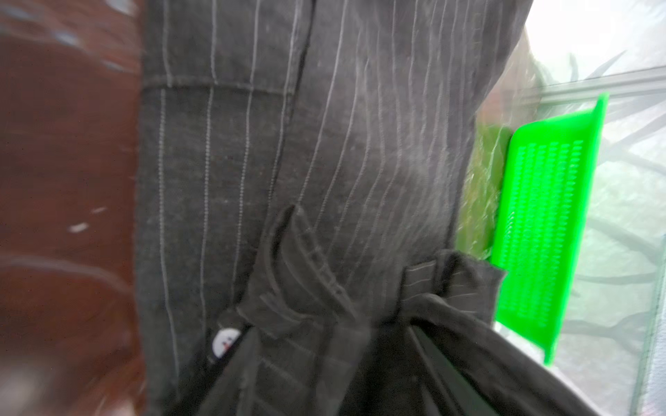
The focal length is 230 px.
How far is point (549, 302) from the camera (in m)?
0.322
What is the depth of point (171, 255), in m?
0.077
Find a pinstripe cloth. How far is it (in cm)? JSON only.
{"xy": [313, 104], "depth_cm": 8.7}
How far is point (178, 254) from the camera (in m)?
0.078
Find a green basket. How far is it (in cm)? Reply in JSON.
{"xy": [553, 146], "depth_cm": 32.7}
